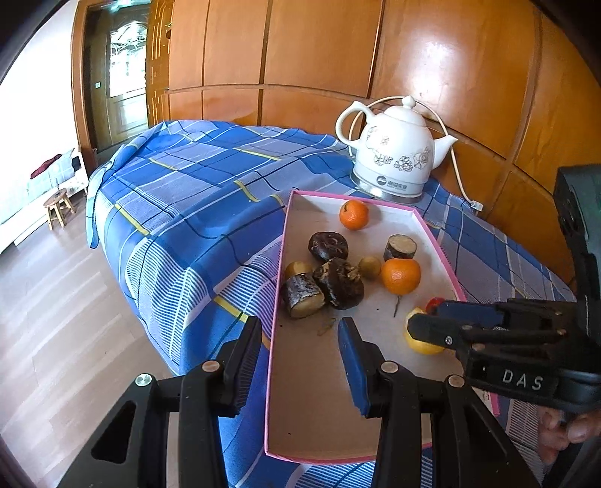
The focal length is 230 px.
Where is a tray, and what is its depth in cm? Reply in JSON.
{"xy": [314, 424], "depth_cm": 13.1}
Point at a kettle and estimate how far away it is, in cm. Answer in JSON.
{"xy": [397, 149], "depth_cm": 32.3}
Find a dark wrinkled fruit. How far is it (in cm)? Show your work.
Pixel: (337, 277)
Endpoints: (327, 260), (355, 306)
Size in pixels = sqrt((355 - 327)^2 + (306 - 260)^2) = 54 px
True size ≈ 4.6 cm
Depth = focal length * true size / size in pixels = 230 * 4.6 / 54 = 19.6 cm
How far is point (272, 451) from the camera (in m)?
0.10
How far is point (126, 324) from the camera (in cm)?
66.9
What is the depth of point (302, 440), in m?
0.12
